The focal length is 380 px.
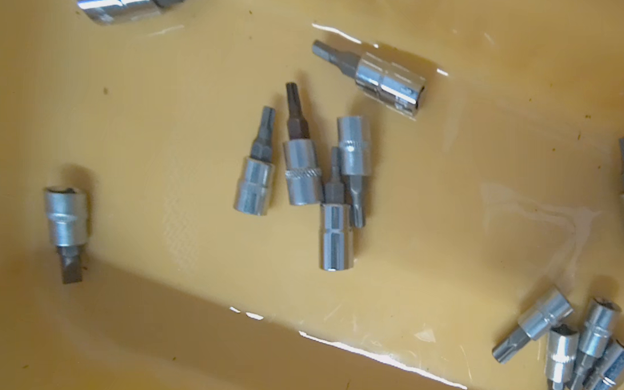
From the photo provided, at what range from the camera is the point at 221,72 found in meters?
0.149

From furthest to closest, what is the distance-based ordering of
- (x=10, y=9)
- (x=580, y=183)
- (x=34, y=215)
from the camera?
(x=34, y=215)
(x=10, y=9)
(x=580, y=183)

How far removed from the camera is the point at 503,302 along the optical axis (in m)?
0.129

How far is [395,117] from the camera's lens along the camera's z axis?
0.440 ft

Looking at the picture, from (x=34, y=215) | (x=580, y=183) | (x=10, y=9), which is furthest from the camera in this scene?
(x=34, y=215)

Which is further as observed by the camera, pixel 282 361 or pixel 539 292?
pixel 282 361

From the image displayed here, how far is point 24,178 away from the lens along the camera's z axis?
0.163 meters

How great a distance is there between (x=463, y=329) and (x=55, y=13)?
6.62 inches

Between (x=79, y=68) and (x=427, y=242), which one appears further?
(x=79, y=68)

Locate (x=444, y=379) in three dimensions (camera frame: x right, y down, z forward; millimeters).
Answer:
(52, 68, 138)

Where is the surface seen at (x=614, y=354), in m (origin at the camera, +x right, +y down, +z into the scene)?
(0.109, 0.054, 0.113)

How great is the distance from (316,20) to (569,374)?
149 millimetres

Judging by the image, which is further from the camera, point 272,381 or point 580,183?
point 272,381

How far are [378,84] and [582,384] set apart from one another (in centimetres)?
12.7

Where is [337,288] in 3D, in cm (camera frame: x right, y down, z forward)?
(1.1, 3.4, 14.6)

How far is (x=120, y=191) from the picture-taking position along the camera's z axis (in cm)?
16.4

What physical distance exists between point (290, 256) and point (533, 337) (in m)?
0.095

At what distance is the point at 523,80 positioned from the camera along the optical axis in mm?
120

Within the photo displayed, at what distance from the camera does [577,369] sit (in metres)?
0.120

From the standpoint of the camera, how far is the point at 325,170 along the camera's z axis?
0.466 ft

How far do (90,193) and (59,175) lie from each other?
1.1cm

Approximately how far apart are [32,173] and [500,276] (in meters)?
0.169

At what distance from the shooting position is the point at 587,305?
0.120m
